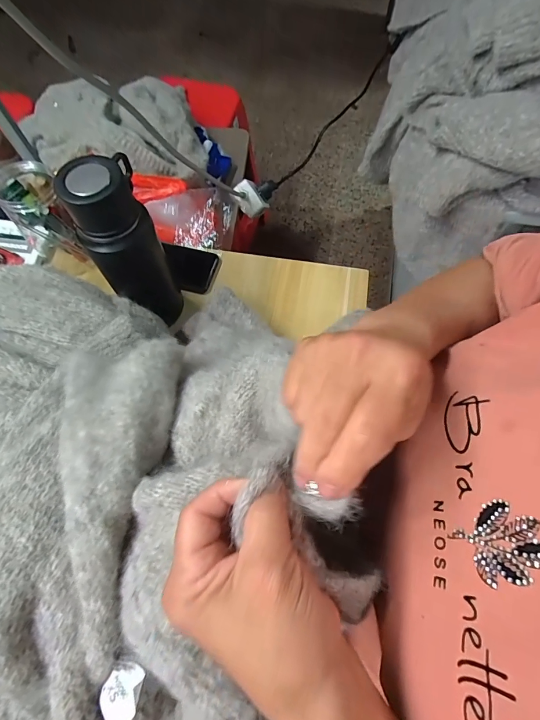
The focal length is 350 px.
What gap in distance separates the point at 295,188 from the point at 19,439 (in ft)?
5.02

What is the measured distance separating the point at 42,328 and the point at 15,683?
1.004 ft

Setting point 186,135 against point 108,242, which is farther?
point 186,135

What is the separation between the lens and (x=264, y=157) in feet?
5.30

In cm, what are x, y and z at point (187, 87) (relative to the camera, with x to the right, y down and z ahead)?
(-24.0, -79.6, 103.3)

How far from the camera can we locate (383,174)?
0.74 m

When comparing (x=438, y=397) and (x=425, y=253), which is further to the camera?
(x=425, y=253)

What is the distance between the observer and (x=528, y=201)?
0.51 metres

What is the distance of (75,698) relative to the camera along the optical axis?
23.6 centimetres

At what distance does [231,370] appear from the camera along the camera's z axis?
0.31 m

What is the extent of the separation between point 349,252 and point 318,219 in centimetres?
22.2

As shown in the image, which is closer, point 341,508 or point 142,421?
point 341,508

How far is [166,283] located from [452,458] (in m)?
0.44

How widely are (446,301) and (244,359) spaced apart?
169mm

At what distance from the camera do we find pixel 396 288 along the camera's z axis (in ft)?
2.49

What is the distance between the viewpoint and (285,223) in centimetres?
149.7

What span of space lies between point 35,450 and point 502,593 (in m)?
0.32

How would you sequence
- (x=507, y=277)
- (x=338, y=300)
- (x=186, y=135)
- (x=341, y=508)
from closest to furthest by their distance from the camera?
1. (x=341, y=508)
2. (x=507, y=277)
3. (x=338, y=300)
4. (x=186, y=135)

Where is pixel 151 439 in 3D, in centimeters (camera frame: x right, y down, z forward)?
(-9.6, 6.5, 28.9)

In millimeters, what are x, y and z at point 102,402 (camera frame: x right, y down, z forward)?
(-141, 36, 297)

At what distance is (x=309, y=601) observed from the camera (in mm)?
150

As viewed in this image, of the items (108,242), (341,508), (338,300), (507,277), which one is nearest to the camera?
(341,508)

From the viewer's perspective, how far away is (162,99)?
806 millimetres
